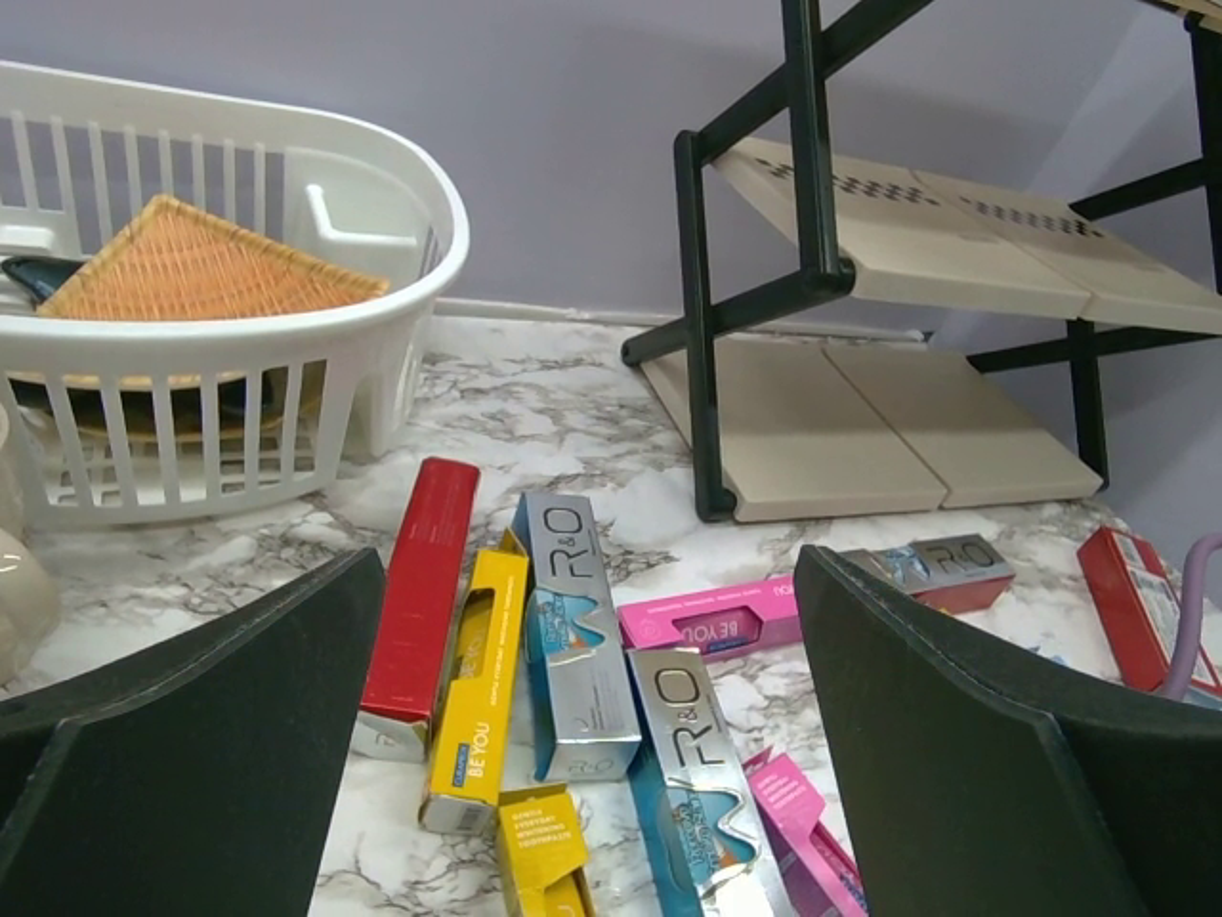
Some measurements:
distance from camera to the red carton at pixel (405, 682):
0.374 meters
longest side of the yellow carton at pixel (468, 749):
0.160 meters
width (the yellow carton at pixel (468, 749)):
0.033 meters
